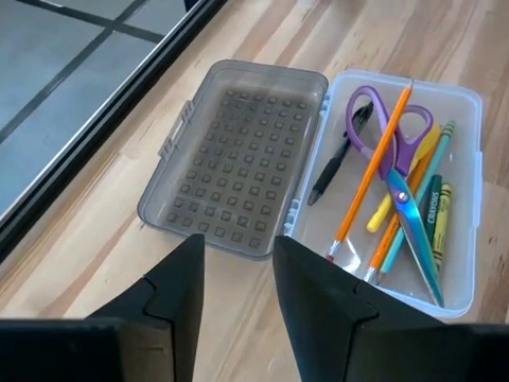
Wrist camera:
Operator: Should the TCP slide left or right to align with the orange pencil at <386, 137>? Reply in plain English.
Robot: I'm going with right.
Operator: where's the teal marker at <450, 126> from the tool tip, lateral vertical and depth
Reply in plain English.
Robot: Looks like 0.216 metres to the right, 0.005 metres up and 0.234 metres forward.
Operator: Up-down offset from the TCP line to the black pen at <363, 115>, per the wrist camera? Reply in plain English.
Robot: Offset is 0.012 metres up.
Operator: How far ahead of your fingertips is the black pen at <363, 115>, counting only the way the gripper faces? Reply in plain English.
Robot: 0.265 metres from the fingertips.
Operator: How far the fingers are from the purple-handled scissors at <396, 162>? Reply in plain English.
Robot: Approximately 0.255 metres.
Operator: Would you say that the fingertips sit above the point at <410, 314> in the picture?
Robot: Yes.
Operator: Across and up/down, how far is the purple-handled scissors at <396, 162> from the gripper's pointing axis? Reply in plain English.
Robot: In gripper coordinates, pointing the fingers straight at the purple-handled scissors at <396, 162> calls for a shift of 0.153 metres to the right and 0.023 metres down.
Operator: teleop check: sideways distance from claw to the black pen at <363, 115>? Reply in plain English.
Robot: Around 0.143 metres to the right.
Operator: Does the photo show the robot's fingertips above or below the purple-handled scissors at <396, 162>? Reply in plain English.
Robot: In the photo, the robot's fingertips are below the purple-handled scissors at <396, 162>.
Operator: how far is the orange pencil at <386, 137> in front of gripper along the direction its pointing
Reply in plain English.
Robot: 0.208 metres along the approach axis.
